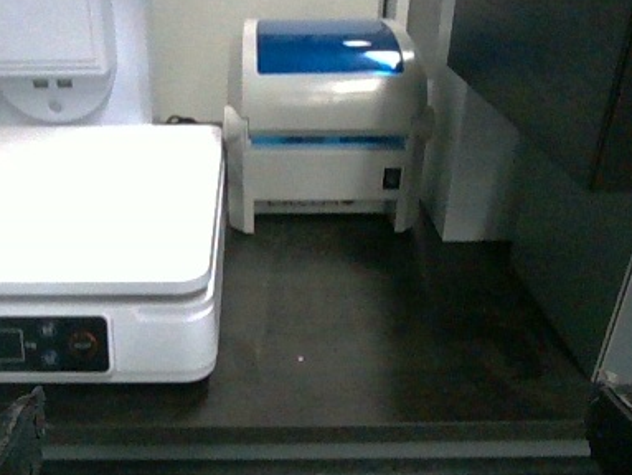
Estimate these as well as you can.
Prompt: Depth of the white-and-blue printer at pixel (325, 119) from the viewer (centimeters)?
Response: Roughly 57.7 centimeters from the viewpoint.

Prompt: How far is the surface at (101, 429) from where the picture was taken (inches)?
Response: It's about 15.1 inches away.

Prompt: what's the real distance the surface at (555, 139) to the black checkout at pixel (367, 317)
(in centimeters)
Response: Roughly 20.5 centimeters in a straight line.

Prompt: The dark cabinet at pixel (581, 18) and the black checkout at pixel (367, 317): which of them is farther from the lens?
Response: Looks like the black checkout.

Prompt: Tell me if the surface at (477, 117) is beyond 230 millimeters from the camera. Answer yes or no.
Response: Yes

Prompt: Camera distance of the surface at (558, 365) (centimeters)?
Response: Roughly 46.8 centimeters.

